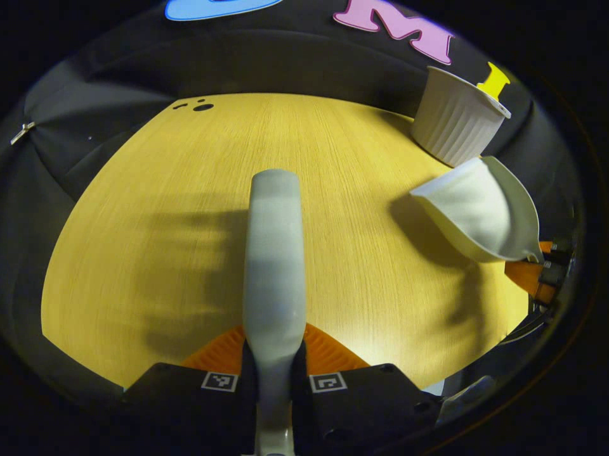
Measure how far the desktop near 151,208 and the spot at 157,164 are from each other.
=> 4.2 in.
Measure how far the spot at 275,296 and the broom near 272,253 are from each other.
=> 1.2 in.
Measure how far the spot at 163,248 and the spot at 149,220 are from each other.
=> 2.1 in.
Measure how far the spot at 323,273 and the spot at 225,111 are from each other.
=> 16.8 in.
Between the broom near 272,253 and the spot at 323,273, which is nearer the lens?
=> The broom near 272,253.
